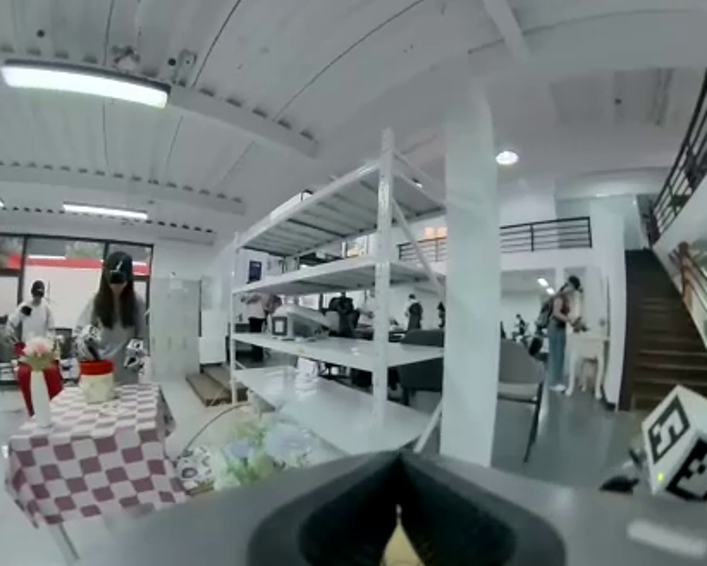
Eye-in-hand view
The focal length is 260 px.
Relative to the camera, the spot at pixel 381,375 sits at a depth of 0.92 m.
Relative to the camera, the spot at pixel 226,257 sits at a depth of 4.86 m.
Relative to the camera, the spot at pixel 320,150 sits at a depth of 2.38 m.
Relative to the camera, the spot at pixel 468,153 sits at a depth of 1.27 m.
Relative to the camera, the spot at pixel 577,415 sits at a depth of 1.72 m.
Relative to the camera, the spot at pixel 467,360 sits at a depth of 1.12 m.
From the viewpoint of this photo, the spot at pixel 276,425 is 0.36 m away.
The distance from the spot at pixel 577,415 to the spot at pixel 226,257 is 5.80 m.
